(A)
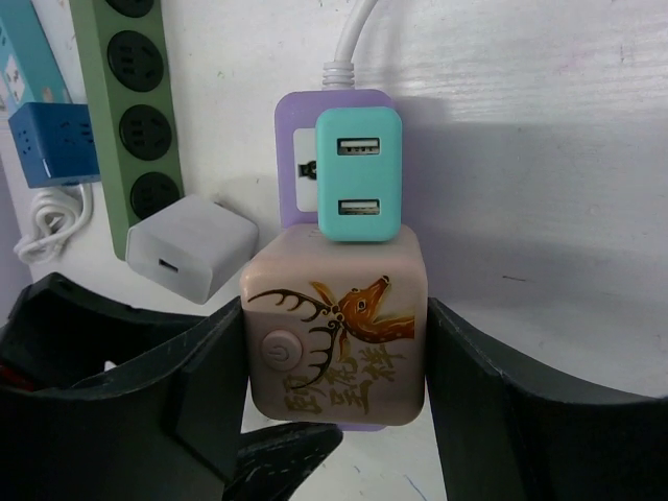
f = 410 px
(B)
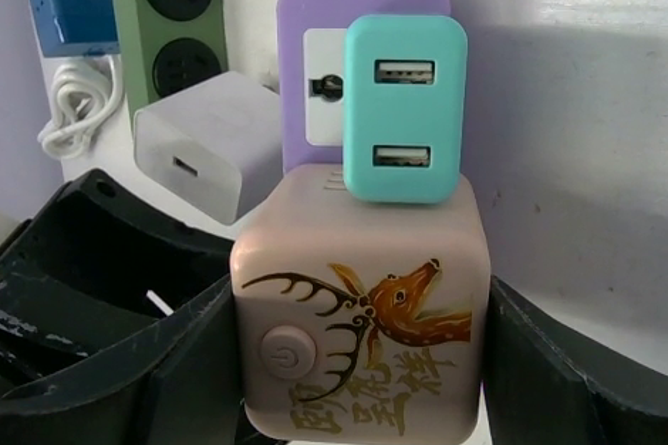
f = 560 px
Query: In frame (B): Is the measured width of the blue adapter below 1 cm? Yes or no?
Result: No.
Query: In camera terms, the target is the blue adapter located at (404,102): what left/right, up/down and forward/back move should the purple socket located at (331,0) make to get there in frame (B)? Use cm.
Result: right 1.7, down 3.2, back 2.5
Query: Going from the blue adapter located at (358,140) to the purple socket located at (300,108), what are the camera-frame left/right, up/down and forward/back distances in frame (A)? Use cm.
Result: left 2.0, up 2.1, forward 3.2
